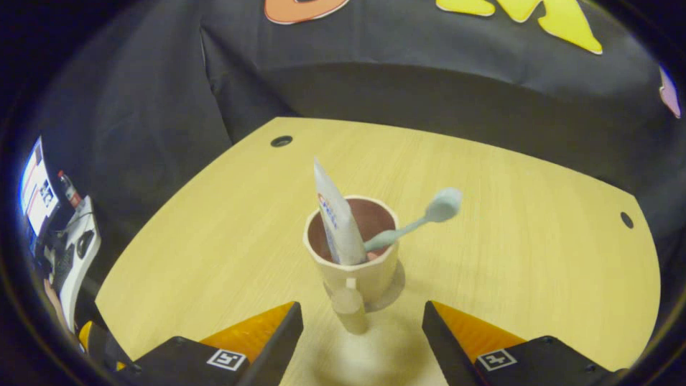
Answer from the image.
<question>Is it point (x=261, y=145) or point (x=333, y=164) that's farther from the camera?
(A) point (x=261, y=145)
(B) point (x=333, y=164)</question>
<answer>A</answer>
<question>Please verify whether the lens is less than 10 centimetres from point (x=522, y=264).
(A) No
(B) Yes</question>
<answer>A</answer>
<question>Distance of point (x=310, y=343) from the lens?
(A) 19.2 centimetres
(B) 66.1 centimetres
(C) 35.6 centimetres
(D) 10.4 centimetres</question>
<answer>A</answer>
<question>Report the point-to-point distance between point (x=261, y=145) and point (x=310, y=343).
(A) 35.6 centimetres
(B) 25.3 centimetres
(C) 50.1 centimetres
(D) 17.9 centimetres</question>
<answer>C</answer>
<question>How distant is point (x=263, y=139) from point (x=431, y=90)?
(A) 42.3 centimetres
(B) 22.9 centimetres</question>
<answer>A</answer>
